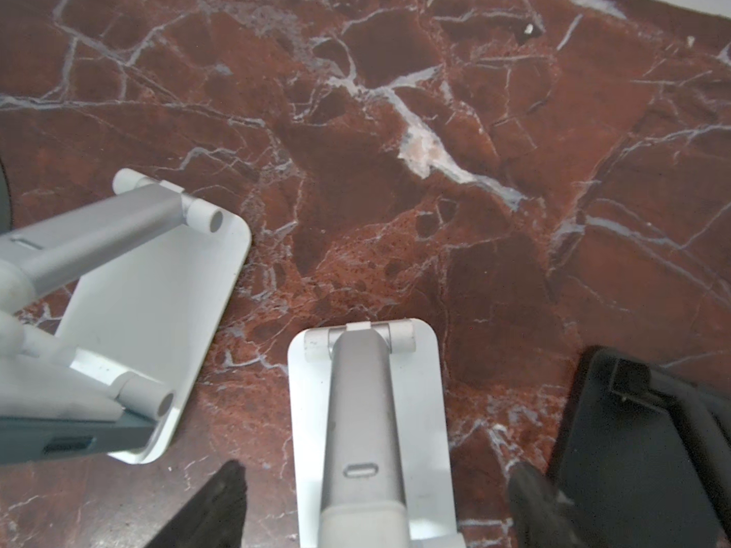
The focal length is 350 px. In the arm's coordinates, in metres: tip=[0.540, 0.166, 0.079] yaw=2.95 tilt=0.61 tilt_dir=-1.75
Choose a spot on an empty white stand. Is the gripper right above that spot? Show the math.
Empty white stand: at (373, 394)
Going straight down, the gripper lands at: (376, 477)
Error right in the picture ≈ -0.001 m
Error up in the picture ≈ 0.018 m
Picture right, in the arm's axes = (cos(yaw), sin(yaw)) = (cos(2.95), sin(2.95)) = (-0.982, 0.190)
Picture up, in the arm's axes = (-sin(yaw), cos(yaw)) = (-0.190, -0.982)
Move = error right × picture right + error up × picture up = -0.001 × (-0.982, 0.190) + 0.018 × (-0.190, -0.982) = (-0.002, -0.018) m
New position = tip + move = (0.540, 0.166) + (-0.002, -0.018) = (0.538, 0.148) m
Length of the move = √((-0.002)² + (-0.018)²) = 0.018 m
Lined up (within 0.02 m)? 0.018 < 0.02, so yes
